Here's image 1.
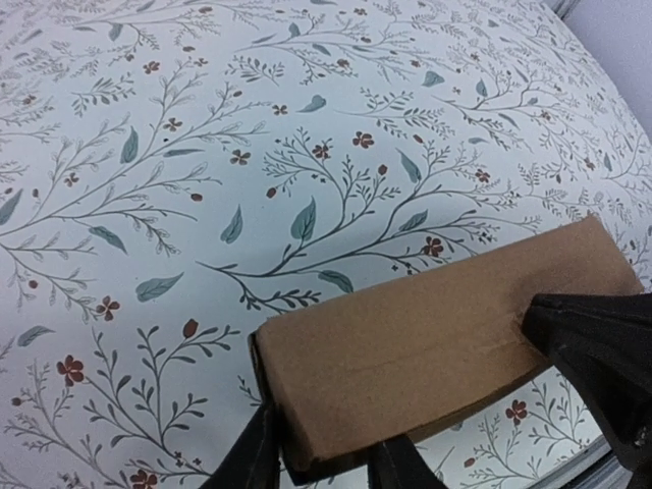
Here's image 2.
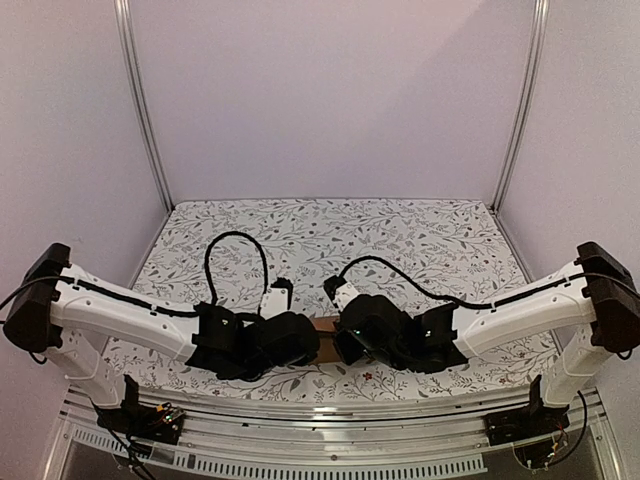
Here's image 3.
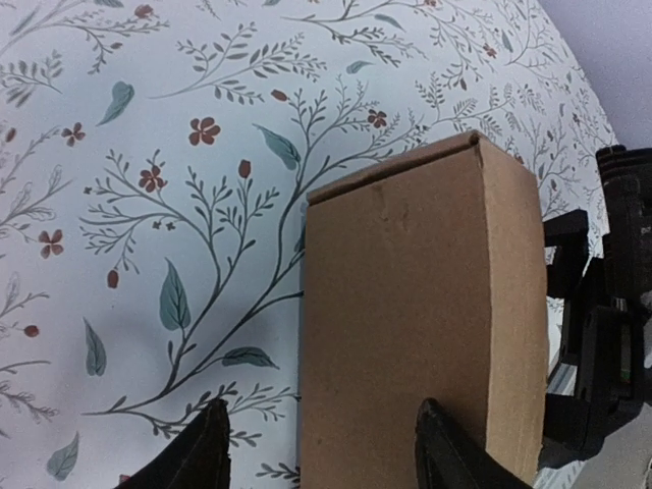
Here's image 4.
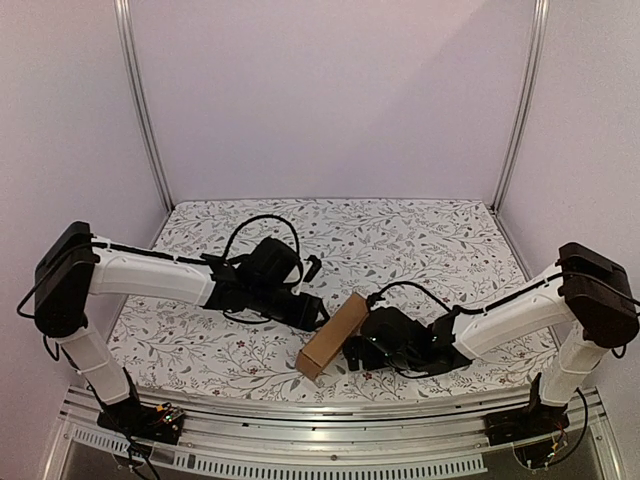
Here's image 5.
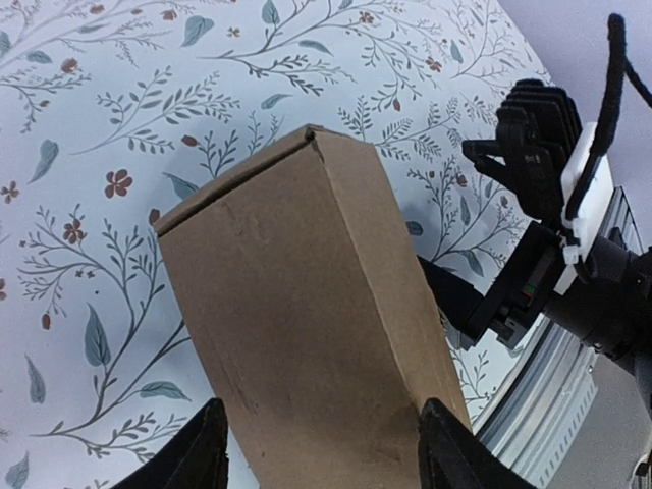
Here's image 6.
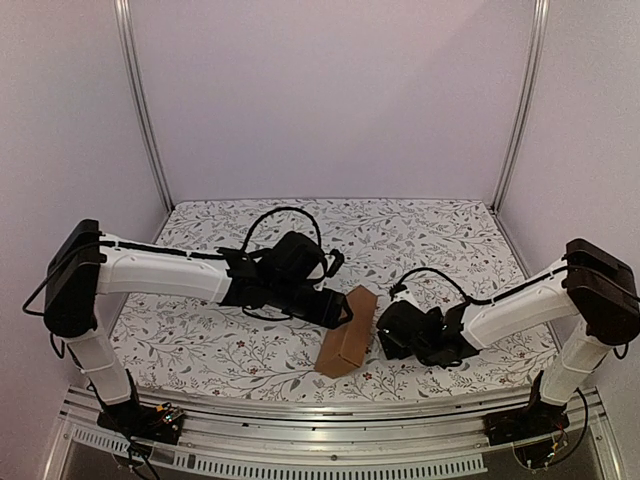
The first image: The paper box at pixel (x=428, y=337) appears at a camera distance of 10cm.
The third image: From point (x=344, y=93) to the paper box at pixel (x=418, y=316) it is 15cm.
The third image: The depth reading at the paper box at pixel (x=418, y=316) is 10cm.
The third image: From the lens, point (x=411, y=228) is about 11cm away.
